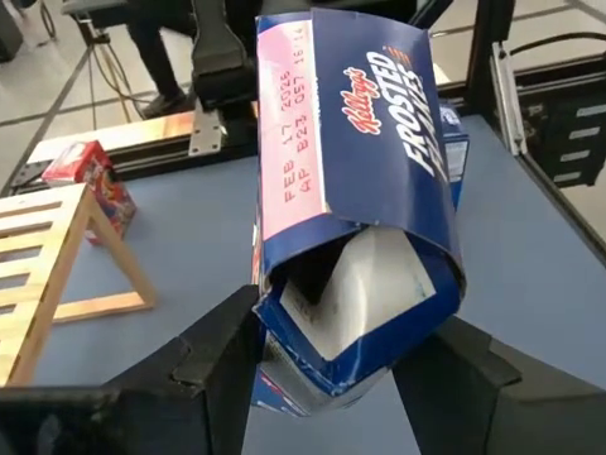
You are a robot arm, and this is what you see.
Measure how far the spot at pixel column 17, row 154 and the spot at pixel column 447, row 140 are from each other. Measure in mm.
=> 2801 mm.
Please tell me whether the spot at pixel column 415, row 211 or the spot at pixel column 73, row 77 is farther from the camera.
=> The spot at pixel column 73, row 77.
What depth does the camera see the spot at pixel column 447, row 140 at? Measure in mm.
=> 397 mm.
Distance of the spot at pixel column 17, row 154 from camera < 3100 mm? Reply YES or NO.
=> YES.
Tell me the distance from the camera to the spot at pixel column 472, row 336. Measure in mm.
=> 75 mm.
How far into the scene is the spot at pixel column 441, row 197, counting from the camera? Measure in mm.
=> 77 mm.
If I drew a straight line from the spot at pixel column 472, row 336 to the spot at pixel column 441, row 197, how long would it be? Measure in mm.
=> 26 mm.
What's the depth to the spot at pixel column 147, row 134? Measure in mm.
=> 691 mm.
